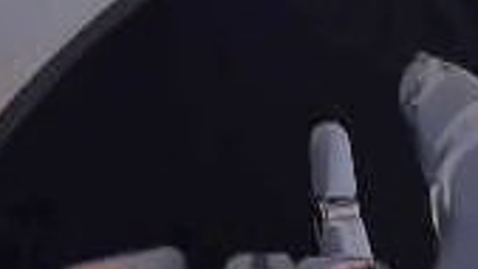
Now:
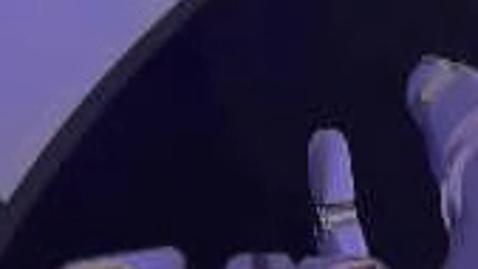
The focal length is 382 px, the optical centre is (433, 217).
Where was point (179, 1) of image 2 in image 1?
out of view
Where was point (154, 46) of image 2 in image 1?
[117, 22]
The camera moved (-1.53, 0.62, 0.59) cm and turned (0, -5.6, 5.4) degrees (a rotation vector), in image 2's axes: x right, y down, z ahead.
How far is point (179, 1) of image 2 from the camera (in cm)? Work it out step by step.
In image 1: out of view, so can't triangulate
Depth by eye ≈ 20.5 cm
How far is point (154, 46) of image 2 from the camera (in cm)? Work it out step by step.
In image 1: (117, 22)
Lens distortion: too large to triangulate
Depth by eye ≈ 20.9 cm
